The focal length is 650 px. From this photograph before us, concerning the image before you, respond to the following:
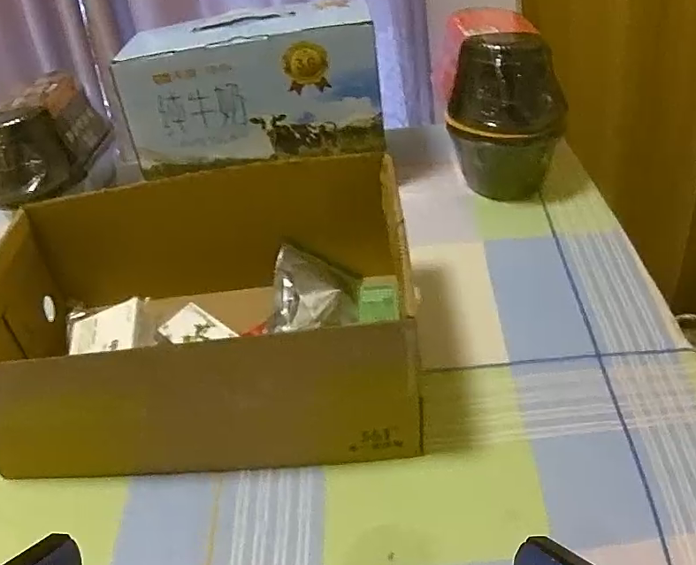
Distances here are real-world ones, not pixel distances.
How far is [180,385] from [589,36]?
71.5cm

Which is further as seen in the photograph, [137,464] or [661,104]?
[661,104]

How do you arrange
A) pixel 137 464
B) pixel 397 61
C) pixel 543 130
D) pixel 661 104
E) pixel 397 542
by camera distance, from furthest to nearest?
pixel 397 61 > pixel 661 104 > pixel 543 130 > pixel 137 464 > pixel 397 542

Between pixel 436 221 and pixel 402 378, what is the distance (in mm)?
321

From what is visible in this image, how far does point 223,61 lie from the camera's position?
2.146ft

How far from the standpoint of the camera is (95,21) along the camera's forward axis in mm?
1491

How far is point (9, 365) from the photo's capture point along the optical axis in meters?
0.388

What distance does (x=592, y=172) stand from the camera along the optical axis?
93.4cm

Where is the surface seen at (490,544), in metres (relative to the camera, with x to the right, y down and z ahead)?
(0.093, 0.163, 0.393)

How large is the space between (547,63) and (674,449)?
15.81 inches

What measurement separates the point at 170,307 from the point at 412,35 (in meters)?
1.195

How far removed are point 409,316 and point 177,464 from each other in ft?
0.676

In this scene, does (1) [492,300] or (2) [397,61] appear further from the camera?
(2) [397,61]

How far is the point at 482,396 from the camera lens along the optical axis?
19.52 inches

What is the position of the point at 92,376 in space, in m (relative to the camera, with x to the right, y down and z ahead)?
(-0.160, 0.056, 0.394)

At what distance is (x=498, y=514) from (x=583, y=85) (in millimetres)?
656

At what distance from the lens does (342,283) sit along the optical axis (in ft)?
1.839

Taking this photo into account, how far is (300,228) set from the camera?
0.586 m

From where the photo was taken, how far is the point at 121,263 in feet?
1.973

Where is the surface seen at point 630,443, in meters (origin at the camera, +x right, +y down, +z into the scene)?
(0.208, 0.110, 0.444)

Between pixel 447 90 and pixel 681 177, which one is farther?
pixel 681 177

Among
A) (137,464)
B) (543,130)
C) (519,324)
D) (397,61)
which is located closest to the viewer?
(137,464)

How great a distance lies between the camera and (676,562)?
0.360 meters
